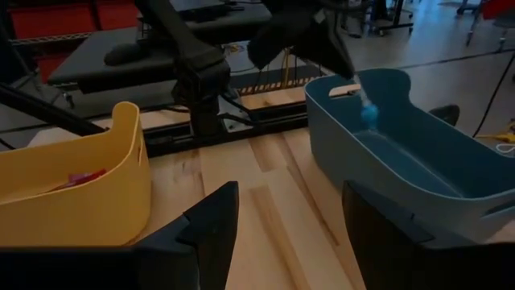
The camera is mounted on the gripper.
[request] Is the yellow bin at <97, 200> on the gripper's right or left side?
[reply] Left.
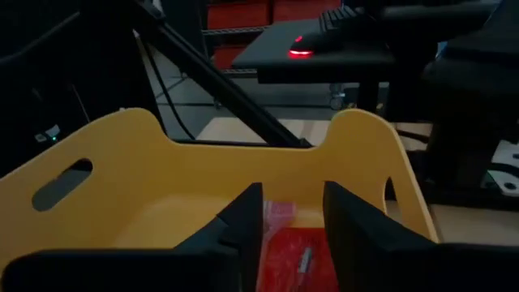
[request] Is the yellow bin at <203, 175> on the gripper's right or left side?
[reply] Left.
